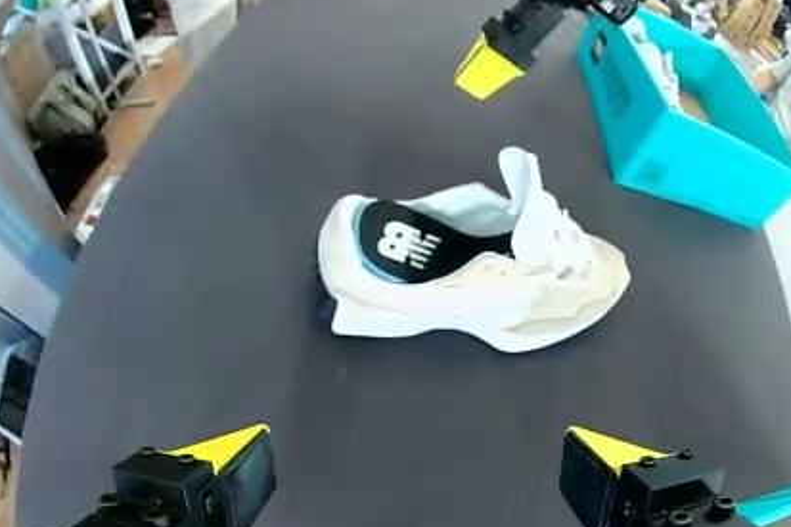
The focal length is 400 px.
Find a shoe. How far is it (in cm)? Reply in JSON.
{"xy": [445, 255], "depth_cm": 31.9}
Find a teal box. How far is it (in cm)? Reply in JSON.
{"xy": [730, 165], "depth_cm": 39.5}
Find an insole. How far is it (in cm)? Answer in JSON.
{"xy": [406, 246], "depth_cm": 29.5}
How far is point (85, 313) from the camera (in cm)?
32.5
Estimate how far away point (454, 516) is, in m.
0.292
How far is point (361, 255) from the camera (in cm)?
27.0
